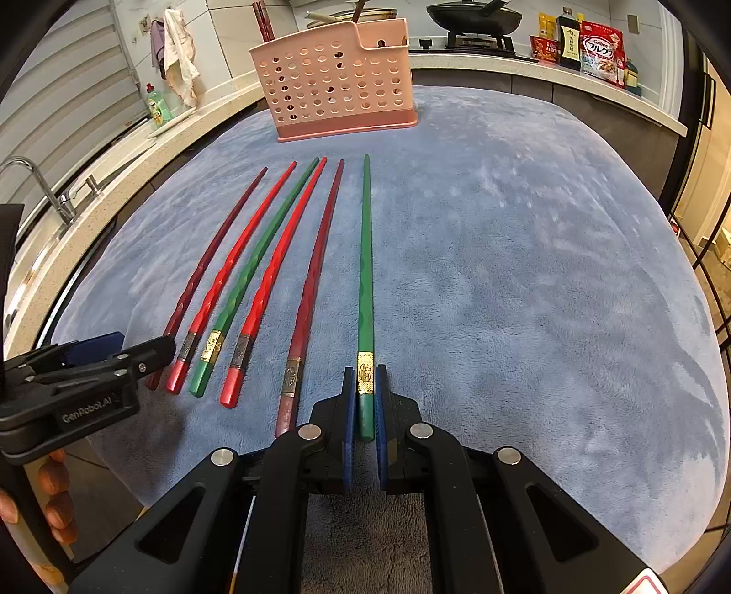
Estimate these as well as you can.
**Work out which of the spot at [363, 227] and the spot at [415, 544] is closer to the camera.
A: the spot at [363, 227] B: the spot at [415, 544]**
B

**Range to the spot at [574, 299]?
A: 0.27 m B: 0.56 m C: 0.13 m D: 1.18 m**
C

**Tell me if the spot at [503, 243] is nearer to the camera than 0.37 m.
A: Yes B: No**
A

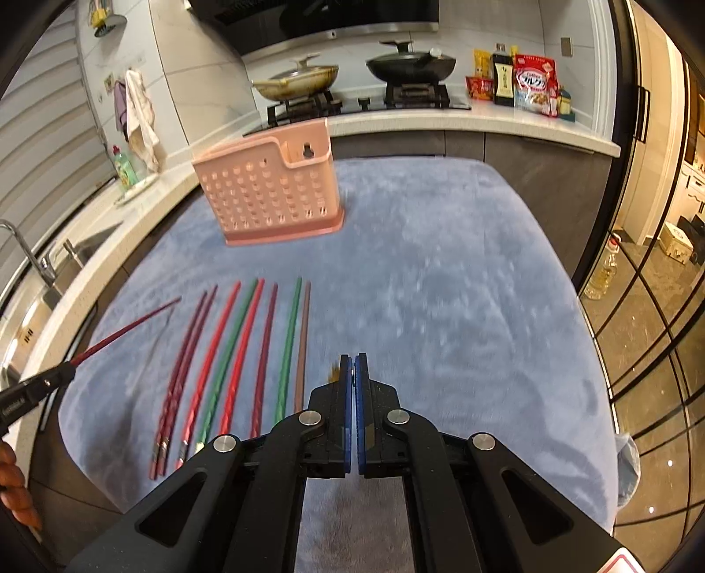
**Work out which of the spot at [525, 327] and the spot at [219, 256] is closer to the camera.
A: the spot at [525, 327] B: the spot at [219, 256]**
A

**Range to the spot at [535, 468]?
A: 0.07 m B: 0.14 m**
B

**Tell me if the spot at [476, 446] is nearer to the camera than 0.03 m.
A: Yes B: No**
B

